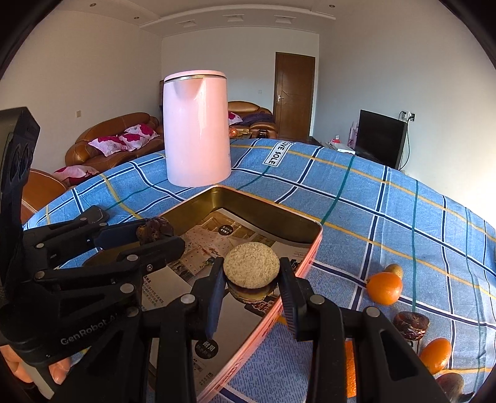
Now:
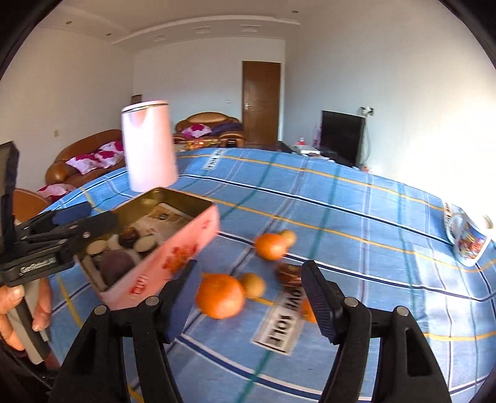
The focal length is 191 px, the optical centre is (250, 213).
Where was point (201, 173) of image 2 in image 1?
[262, 169]
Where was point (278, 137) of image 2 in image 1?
[309, 133]
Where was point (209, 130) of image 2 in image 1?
[240, 119]
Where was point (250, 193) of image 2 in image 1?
[330, 204]
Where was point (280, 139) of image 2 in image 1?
[311, 134]
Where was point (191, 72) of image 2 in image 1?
[222, 60]
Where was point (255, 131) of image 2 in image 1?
[286, 124]
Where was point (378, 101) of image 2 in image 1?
[420, 107]
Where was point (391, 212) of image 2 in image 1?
[461, 240]
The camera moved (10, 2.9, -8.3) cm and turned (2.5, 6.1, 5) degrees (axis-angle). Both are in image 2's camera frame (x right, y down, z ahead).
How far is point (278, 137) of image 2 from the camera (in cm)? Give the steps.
Same point in image 1: (309, 133)
Lens distortion: too large to triangulate
Depth ~ 436.3 cm
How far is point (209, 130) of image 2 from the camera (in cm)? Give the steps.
Same point in image 1: (240, 119)
Lens distortion: too large to triangulate
Depth ~ 329.6 cm
